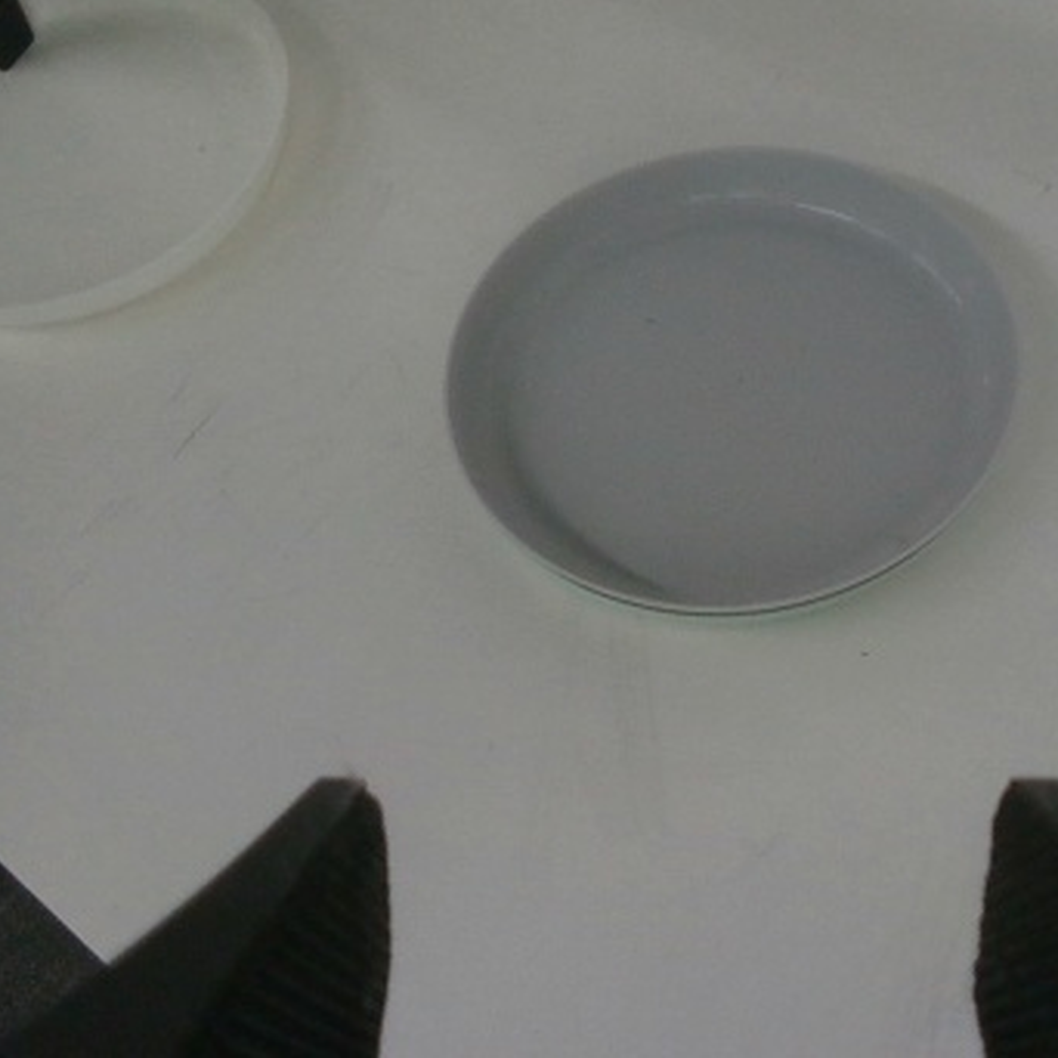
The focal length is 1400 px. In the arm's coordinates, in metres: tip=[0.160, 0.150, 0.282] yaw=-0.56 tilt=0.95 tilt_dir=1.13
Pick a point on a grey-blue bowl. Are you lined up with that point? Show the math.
Grey-blue bowl: pixel (728, 375)
Spot straight below the gripper: below the image
Offset right in the image ≈ -0.011 m
Offset up in the image ≈ 0.255 m
Image right, in the arm's axes = (cos(yaw), sin(yaw)) = (cos(-0.56), sin(-0.56)) = (0.847, -0.531)
Image up, in the arm's axes = (-sin(yaw), cos(yaw)) = (0.531, 0.847)
Move = offset right × image right + offset up × image up = -0.011 × (0.847, -0.531) + 0.255 × (0.531, 0.847) = (0.126, 0.222) m
Target = tip + move = (0.160, 0.150) + (0.126, 0.222) = (0.286, 0.372) m
Distance to move = √(0.126² + 0.222²) = 0.255 m
Lined up (within 0.02 m)? 0.255 ≥ 0.02, so no
